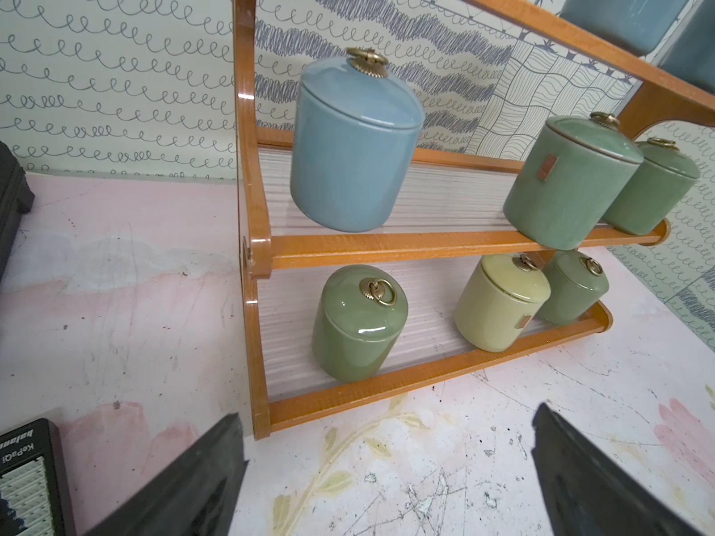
If the picture were reflected across its vertical centre line, is the sage green canister near <359, 325> then to the left or right of the cream canister near <501, 301>?
Right
If the picture were rotated 90 degrees to the left, would the cream canister near <501, 301> sit above or below the sage green canister near <359, 325>?
Above
